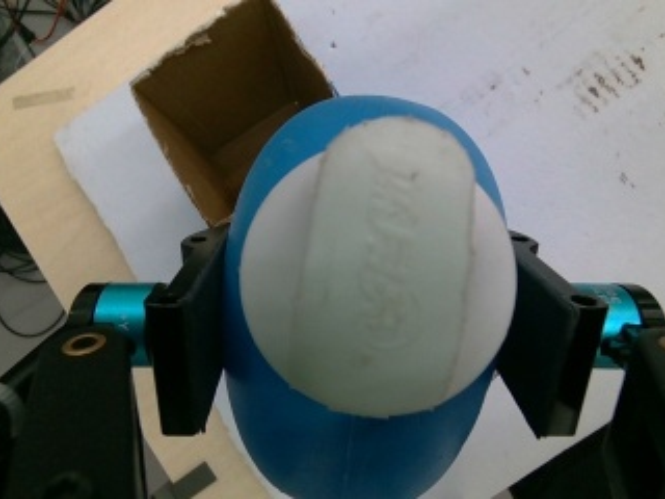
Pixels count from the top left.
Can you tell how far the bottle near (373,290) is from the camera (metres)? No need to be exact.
0.06m.

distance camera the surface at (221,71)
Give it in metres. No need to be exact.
0.30m.

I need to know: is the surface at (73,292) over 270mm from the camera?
Yes.

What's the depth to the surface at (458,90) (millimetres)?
408mm.

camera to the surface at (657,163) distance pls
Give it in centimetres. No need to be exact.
40cm.

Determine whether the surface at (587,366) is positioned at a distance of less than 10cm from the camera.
Yes.

